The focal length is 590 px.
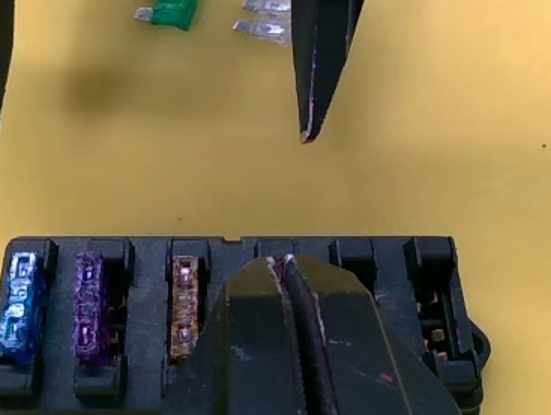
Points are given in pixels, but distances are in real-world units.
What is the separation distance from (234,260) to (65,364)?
1.50 inches

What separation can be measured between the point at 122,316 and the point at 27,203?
50mm

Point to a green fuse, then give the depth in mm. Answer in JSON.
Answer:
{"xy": [177, 5], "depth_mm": 173}

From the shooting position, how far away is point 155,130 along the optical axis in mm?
154

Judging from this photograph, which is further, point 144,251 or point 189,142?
point 189,142

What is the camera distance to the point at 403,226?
0.14 metres

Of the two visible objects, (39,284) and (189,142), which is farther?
(189,142)

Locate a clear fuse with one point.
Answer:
(263, 17)

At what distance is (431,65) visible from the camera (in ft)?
0.55

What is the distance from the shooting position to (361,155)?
0.500 ft

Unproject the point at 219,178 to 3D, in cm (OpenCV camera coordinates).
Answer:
(-1.4, -0.7, 14.8)

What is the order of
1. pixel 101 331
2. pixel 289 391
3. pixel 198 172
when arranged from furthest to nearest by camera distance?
pixel 198 172 → pixel 101 331 → pixel 289 391

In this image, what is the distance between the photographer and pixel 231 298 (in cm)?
7.8

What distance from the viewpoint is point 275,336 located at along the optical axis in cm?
7.0

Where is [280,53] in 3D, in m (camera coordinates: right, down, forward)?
(0.001, -0.044, 0.168)

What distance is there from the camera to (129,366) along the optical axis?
0.340 feet

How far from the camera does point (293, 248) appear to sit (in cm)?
12.0

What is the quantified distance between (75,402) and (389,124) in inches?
4.07

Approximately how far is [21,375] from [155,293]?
0.03 m
